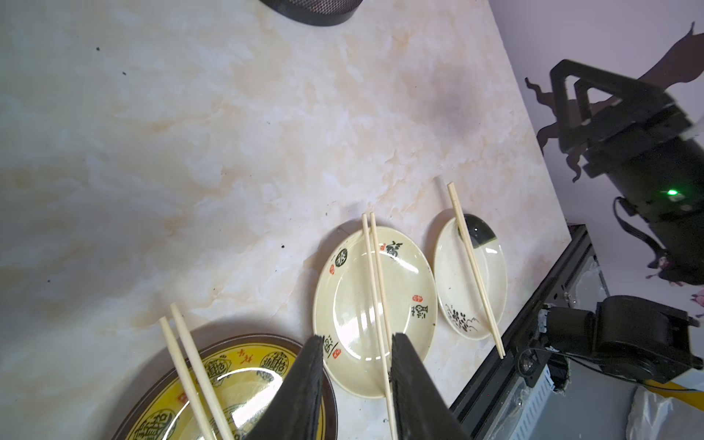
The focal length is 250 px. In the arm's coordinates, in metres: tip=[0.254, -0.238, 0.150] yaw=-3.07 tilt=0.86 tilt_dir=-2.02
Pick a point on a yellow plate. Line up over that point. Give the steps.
Yellow plate: at (248, 362)
Going straight down, the gripper lands at: (274, 309)
Error right in the image ≈ -0.019 m
Error up in the image ≈ -0.036 m
Image right, in the arm's axes = (cos(yaw), sin(yaw)) = (cos(-3.07), sin(-3.07)) = (-0.997, -0.072)
Image up, in the arm's axes = (-sin(yaw), cos(yaw)) = (0.072, -0.997)
Move = error right × image right + error up × image up = -0.019 × (-0.997, -0.072) + (-0.036) × (0.072, -0.997) = (0.016, 0.037) m
Target = tip + move = (0.254, -0.238) + (0.016, 0.037) = (0.270, -0.201) m
Length of the move = √(0.016² + 0.037²) = 0.040 m
Already lined up (within 0.02 m)? 0.040 ≥ 0.02, so no
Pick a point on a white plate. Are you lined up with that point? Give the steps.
White plate: at (343, 307)
Going straight down, the gripper lands at: (274, 309)
Error right in the image ≈ 0.065 m
Error up in the image ≈ -0.003 m
Image right, in the arm's axes = (cos(yaw), sin(yaw)) = (cos(-3.07), sin(-3.07)) = (-0.997, -0.072)
Image up, in the arm's axes = (-sin(yaw), cos(yaw)) = (0.072, -0.997)
Move = error right × image right + error up × image up = 0.065 × (-0.997, -0.072) + (-0.003) × (0.072, -0.997) = (-0.065, -0.002) m
Target = tip + move = (0.254, -0.238) + (-0.065, -0.002) = (0.189, -0.240) m
Length of the move = √((-0.065)² + (-0.002)²) = 0.065 m
Lined up (within 0.02 m)? 0.065 ≥ 0.02, so no
